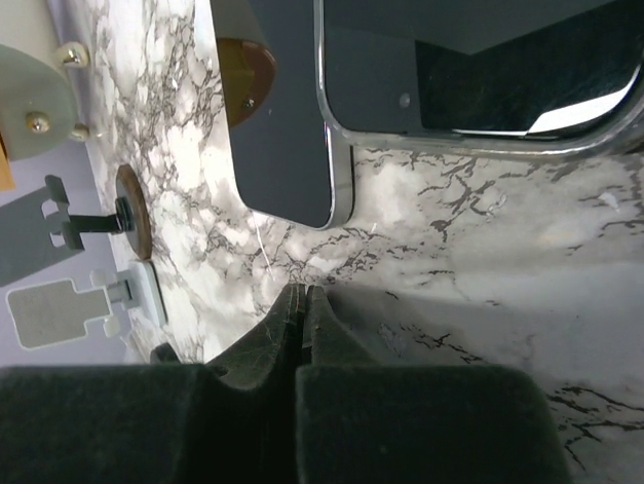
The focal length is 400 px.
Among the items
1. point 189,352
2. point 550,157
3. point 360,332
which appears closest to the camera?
point 550,157

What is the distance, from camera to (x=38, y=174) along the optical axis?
2.018 ft

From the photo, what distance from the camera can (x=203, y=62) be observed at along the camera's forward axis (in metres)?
0.191

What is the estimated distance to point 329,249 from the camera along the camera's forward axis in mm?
140

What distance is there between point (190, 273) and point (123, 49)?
179 mm

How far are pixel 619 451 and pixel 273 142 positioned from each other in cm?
12.3

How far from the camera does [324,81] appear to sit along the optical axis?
10.5 cm

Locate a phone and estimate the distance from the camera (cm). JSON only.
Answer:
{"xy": [290, 117], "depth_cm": 12.8}

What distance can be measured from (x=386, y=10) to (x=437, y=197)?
4.3 cm

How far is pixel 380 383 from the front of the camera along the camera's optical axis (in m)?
0.033

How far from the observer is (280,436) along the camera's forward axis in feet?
0.203

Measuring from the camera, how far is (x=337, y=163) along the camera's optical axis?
118mm

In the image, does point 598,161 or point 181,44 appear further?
point 181,44

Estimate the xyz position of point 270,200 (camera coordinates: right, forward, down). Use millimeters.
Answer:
(-20, 153, -16)

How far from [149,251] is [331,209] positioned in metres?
0.307

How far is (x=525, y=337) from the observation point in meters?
0.087

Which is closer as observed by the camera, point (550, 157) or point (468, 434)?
point (468, 434)

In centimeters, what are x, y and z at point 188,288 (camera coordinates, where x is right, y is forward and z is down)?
(-10.0, 30.2, 3.5)
